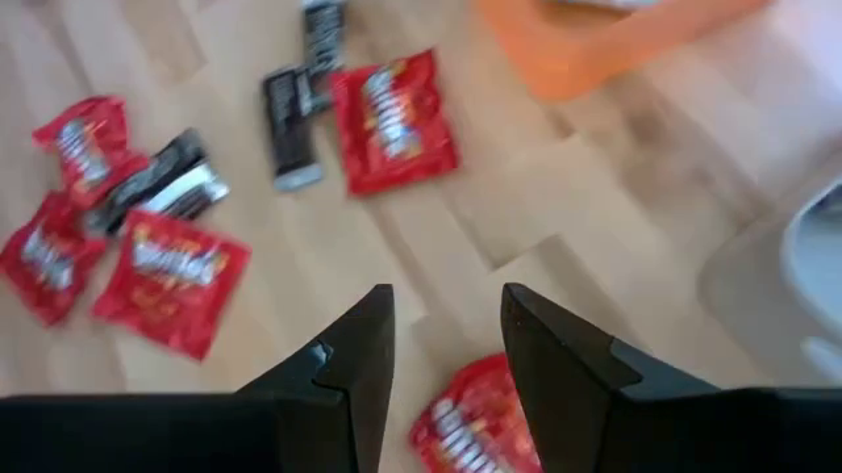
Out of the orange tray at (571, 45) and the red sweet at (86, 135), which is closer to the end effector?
the orange tray
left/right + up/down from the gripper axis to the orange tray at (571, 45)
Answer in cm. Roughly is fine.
right 6 cm, up 7 cm
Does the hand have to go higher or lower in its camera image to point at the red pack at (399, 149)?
up
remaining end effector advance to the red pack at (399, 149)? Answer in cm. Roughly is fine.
roughly 16 cm
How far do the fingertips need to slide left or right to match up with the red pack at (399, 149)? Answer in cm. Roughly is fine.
left 2 cm
